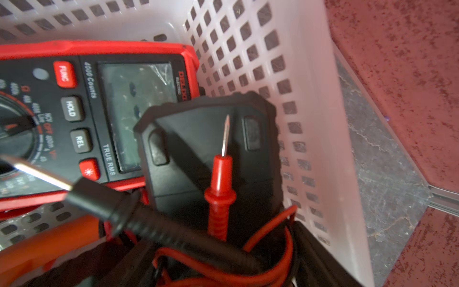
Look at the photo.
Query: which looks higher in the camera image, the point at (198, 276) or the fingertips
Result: The fingertips
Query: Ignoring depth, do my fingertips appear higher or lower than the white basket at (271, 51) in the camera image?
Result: Lower
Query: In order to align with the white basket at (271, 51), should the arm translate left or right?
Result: Right
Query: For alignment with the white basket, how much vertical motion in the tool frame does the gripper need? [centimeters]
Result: Up: 8.9 cm
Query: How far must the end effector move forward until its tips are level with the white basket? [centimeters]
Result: Approx. 2.2 cm
